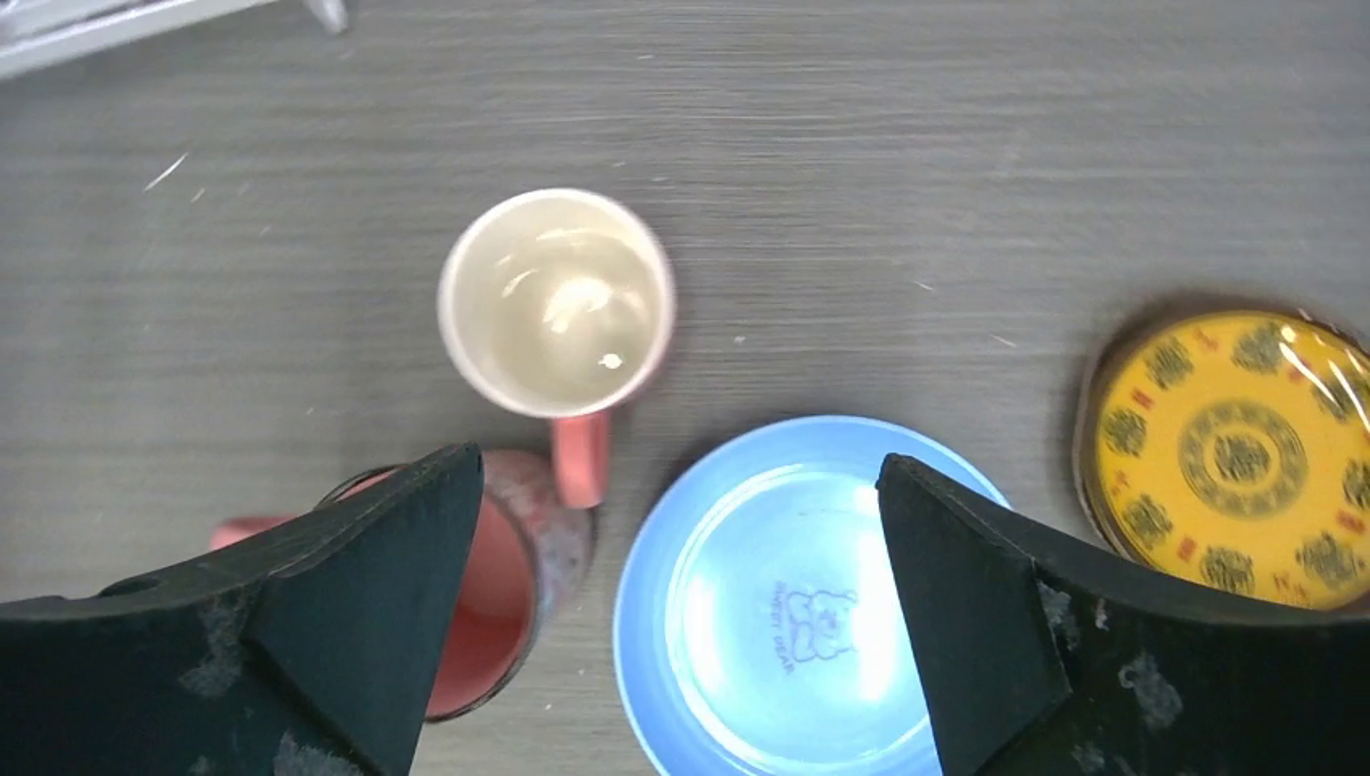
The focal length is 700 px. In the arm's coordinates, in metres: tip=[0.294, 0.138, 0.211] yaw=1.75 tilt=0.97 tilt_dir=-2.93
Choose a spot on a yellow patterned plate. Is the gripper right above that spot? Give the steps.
Yellow patterned plate: pixel (1225, 427)
Going straight down, the gripper lands at: (701, 460)
Error right in the picture ≈ 0.250 m
Error up in the picture ≈ 0.016 m
Picture right, in the arm's axes = (cos(yaw), sin(yaw)) = (cos(1.75), sin(1.75)) = (-0.178, 0.984)
Picture up, in the arm's axes = (-sin(yaw), cos(yaw)) = (-0.984, -0.178)
Move = error right × picture right + error up × picture up = 0.250 × (-0.178, 0.984) + 0.016 × (-0.984, -0.178) = (-0.060, 0.243) m
Goal = tip + move = (0.294, 0.138) + (-0.060, 0.243) = (0.234, 0.381) m
Distance to move = √((-0.060)² + 0.243²) = 0.250 m
Lined up (within 0.02 m)? 0.250 ≥ 0.02, so no
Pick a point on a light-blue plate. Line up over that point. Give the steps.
Light-blue plate: pixel (763, 655)
Going straight down, the gripper lands at: (701, 460)
Error right in the picture ≈ 0.030 m
Error up in the picture ≈ -0.095 m
Picture right, in the arm's axes = (cos(yaw), sin(yaw)) = (cos(1.75), sin(1.75)) = (-0.178, 0.984)
Picture up, in the arm's axes = (-sin(yaw), cos(yaw)) = (-0.984, -0.178)
Move = error right × picture right + error up × picture up = 0.030 × (-0.178, 0.984) + (-0.095) × (-0.984, -0.178) = (0.088, 0.046) m
Goal = tip + move = (0.294, 0.138) + (0.088, 0.046) = (0.382, 0.184) m
Distance to move = √(0.088² + 0.046²) = 0.099 m
Already lined up (within 0.02 m)? 0.099 ≥ 0.02, so no
